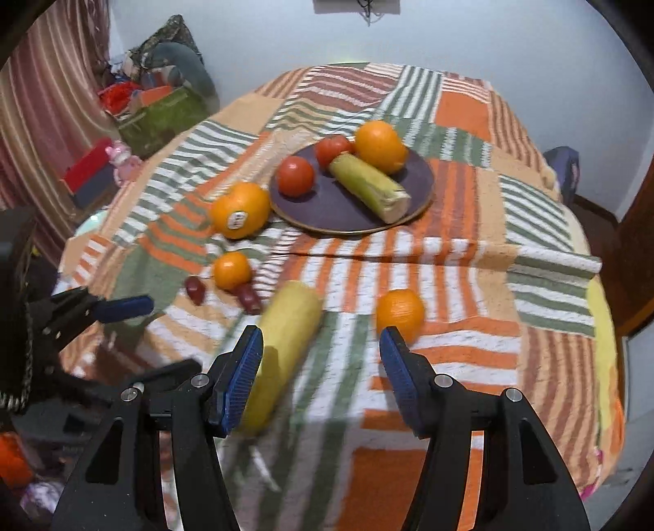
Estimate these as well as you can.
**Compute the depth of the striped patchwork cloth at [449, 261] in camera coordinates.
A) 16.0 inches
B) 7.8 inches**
B

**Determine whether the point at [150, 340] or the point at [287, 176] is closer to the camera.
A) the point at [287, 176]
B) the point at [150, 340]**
B

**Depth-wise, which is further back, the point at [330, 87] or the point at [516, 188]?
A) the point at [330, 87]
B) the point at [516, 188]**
A

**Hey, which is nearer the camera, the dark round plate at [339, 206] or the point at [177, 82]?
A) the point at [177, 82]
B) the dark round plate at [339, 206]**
B

